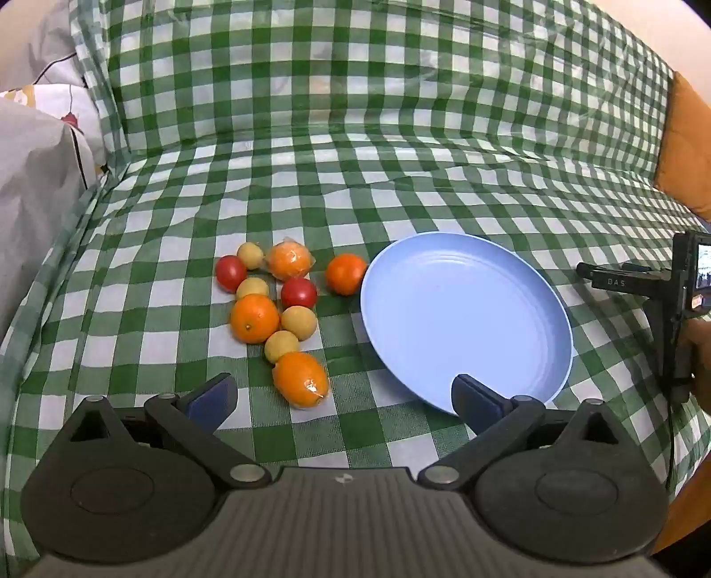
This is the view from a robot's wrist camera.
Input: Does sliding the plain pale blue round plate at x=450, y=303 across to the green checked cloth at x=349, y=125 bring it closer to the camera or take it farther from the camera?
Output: farther
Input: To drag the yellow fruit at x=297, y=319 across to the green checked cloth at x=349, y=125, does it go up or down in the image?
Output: up
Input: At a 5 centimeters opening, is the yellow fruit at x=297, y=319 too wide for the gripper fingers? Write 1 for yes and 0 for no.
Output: 0
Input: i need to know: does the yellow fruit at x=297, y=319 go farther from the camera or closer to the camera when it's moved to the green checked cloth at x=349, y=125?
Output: farther
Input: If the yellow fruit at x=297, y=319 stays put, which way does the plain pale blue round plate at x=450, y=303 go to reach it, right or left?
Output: left
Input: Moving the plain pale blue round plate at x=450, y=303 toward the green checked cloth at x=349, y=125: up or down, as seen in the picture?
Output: up
